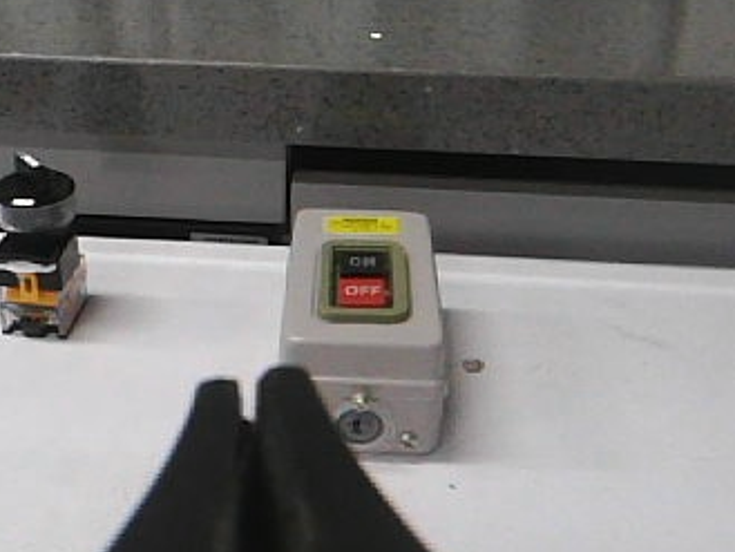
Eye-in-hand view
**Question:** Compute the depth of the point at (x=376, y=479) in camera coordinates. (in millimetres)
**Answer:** 399

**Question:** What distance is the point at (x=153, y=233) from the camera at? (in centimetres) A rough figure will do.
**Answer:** 55

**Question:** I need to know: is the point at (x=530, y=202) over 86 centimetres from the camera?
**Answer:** Nope

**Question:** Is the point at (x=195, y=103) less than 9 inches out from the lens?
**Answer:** Nope

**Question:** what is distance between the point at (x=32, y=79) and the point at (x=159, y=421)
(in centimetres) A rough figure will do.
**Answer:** 18

